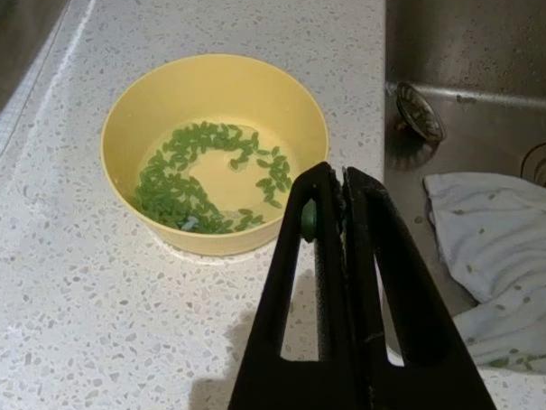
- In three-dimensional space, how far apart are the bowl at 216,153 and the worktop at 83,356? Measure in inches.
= 5.0
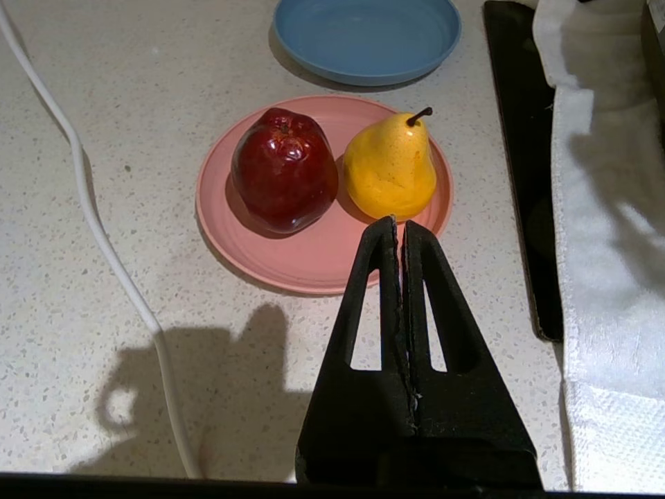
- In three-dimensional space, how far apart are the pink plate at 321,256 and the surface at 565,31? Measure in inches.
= 15.2
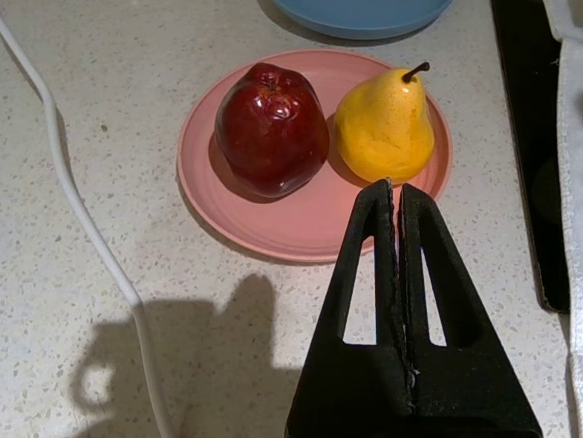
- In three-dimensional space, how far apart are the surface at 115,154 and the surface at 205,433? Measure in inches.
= 8.7
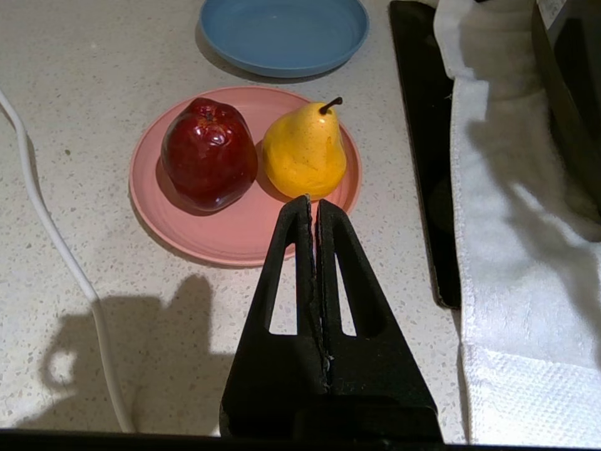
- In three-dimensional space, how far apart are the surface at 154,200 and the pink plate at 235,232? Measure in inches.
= 2.9
